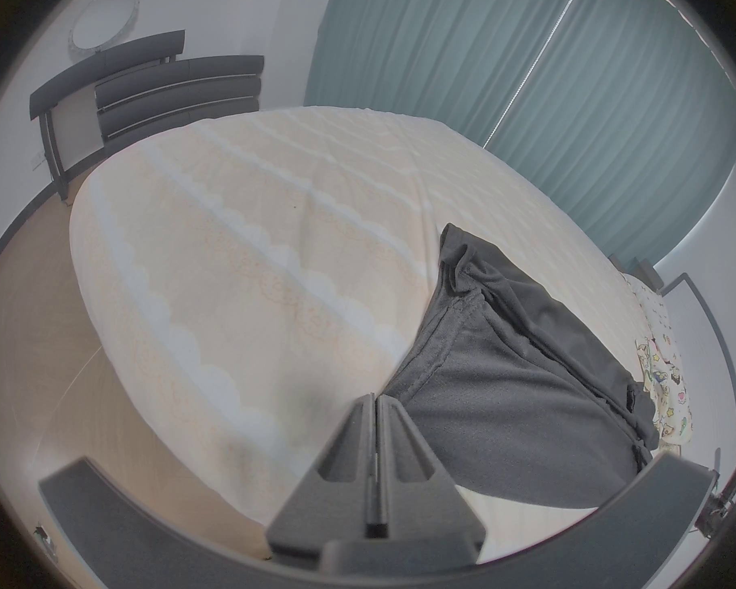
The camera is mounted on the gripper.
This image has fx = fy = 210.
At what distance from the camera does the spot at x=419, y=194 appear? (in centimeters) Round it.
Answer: About 24 cm
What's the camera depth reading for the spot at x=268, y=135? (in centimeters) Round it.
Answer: About 23 cm
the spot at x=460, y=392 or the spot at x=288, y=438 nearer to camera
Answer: The spot at x=288, y=438
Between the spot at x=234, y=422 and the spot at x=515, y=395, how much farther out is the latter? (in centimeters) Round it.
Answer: About 4 cm
